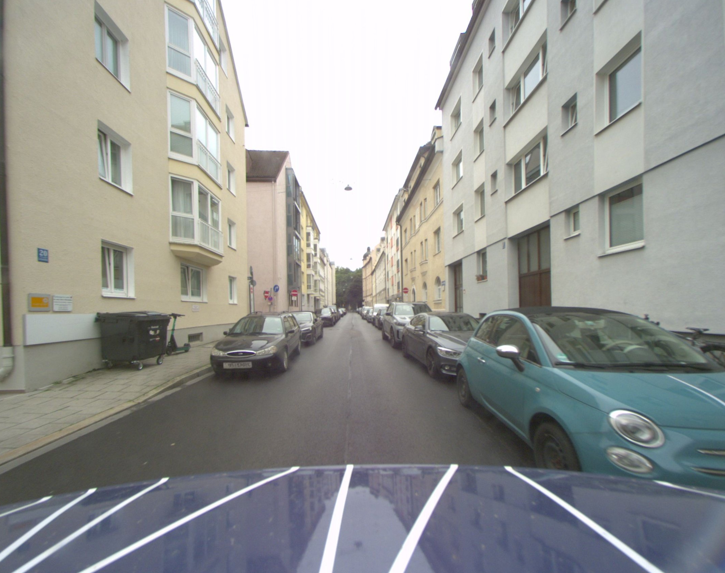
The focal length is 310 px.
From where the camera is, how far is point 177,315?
10115mm

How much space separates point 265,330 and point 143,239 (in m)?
4.27

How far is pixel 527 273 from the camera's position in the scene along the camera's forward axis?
446 inches

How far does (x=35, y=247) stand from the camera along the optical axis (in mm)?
5565

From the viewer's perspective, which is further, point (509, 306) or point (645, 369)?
point (509, 306)

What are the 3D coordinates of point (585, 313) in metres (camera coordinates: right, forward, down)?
(5.43, 7.73, 0.68)

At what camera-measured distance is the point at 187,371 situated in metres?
7.48

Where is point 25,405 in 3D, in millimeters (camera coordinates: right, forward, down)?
(-5879, 4992, 2063)

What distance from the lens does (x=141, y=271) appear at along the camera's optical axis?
8.45 meters

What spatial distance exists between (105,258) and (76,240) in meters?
1.06

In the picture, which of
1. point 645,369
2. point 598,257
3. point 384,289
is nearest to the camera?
point 645,369

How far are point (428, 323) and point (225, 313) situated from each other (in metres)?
10.1

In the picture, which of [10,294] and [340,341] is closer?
[10,294]

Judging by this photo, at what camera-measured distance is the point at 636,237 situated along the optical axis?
6776 millimetres

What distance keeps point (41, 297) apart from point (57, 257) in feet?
2.86

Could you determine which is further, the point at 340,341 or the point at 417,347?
the point at 340,341

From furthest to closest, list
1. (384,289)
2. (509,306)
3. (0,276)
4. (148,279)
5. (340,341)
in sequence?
(384,289)
(340,341)
(509,306)
(148,279)
(0,276)

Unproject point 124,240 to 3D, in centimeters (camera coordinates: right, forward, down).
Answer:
(-619, 787, -118)

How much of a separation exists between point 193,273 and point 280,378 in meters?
7.08

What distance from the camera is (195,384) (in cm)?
679

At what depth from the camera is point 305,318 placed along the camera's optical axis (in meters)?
15.8

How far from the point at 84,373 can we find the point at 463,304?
15940 millimetres

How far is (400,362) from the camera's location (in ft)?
29.9
